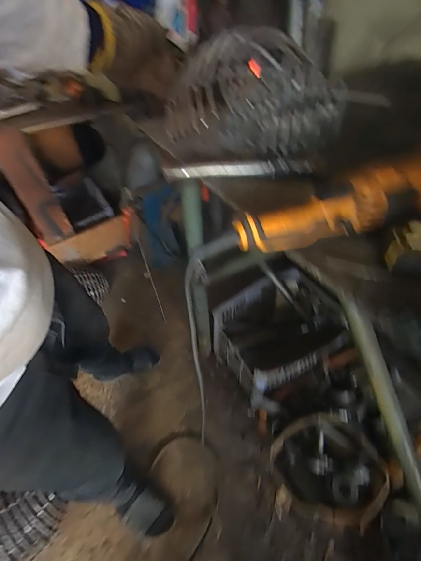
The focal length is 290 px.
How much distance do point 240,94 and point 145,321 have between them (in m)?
1.165

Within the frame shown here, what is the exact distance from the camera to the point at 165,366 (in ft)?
4.067

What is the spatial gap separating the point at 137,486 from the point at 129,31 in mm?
1065

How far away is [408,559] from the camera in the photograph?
0.717 meters

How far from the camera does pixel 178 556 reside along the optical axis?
32.37 inches

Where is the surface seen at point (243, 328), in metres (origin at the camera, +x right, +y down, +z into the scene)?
(0.133, 0.195, 1.177)

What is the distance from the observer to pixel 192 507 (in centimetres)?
84.9

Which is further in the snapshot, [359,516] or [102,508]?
[102,508]

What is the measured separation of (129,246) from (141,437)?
94.1 centimetres

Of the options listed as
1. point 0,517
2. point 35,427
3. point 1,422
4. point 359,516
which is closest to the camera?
point 1,422

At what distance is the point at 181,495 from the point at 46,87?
1821 mm

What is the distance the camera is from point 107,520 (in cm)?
85.0

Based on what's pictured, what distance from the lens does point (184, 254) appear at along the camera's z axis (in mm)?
1512

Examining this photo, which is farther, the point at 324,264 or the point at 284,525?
the point at 284,525

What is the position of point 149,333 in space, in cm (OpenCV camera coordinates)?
(-29.2, 25.1, 139.1)

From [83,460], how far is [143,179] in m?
1.157

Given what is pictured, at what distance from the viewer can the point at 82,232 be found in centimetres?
141.3

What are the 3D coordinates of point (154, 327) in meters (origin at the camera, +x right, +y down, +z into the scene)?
(-0.270, 0.229, 1.412)

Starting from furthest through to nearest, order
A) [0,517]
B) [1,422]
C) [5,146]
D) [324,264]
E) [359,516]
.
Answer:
[5,146] → [0,517] → [359,516] → [1,422] → [324,264]

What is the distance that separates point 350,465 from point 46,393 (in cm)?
75.8

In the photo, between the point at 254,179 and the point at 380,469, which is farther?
the point at 380,469

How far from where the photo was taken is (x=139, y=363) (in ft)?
3.785

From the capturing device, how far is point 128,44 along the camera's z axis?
0.418 metres
